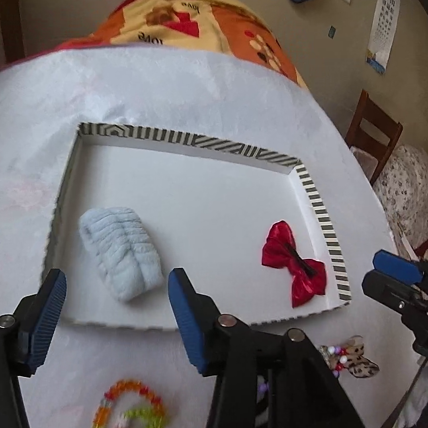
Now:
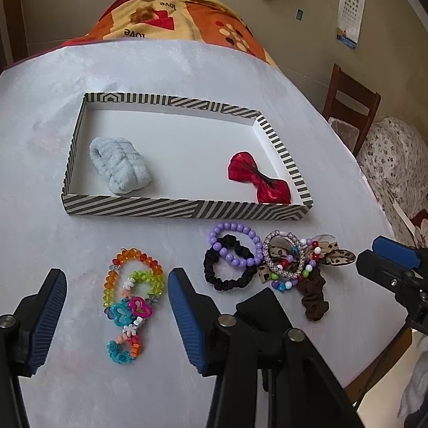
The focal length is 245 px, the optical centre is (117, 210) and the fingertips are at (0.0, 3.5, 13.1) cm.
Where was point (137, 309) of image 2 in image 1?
out of view
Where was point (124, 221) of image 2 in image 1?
[122, 338]
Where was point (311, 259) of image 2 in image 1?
[334, 370]
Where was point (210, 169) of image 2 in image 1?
[240, 250]
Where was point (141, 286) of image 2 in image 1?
[137, 424]
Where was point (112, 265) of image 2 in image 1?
[103, 400]
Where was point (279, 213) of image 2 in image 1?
[313, 316]
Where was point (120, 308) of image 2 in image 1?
out of view
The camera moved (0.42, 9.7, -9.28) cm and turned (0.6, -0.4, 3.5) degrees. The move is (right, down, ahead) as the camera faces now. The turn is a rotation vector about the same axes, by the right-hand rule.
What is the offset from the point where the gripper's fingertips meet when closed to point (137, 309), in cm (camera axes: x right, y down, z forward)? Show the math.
Match in image 1: out of view, so can't triangulate
Estimated depth: about 21.0 cm
Right of the camera: about 1.8 cm
Down from the camera: about 9.0 cm
From the fingertips = (right, down, depth) - fingertips = (1.8, 9.0, 21.0) - (0.0, 3.5, 13.1) = (1.8, 5.5, 7.9) cm
Would closing now pinch that exact spot? no
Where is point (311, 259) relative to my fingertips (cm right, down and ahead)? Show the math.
Match in image 1: (334, 370)
Lens distortion: too large to triangulate
Estimated depth: about 23.0 cm
Right of the camera: about 24.2 cm
Down from the camera: about 6.0 cm
From the fingertips = (right, down, depth) - fingertips = (24.2, 6.0, 23.0) - (0.0, 3.5, 13.1) = (24.2, 2.5, 9.9) cm
Would closing now pinch that exact spot? no
